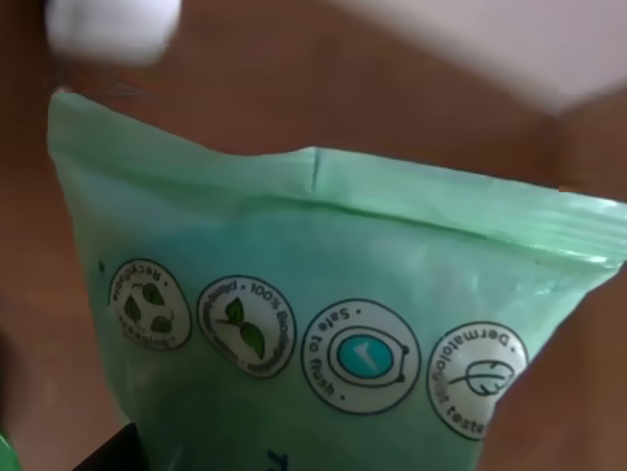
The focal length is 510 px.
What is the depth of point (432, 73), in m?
0.65
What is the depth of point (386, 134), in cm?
58.2
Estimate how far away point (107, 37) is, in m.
0.36
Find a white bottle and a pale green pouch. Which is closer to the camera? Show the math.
White bottle: pixel (112, 27), depth ~ 34.5 cm
Pale green pouch: pixel (335, 288), depth ~ 7.0 cm
Comparison: 7.0 < 34.5
Closer: pale green pouch
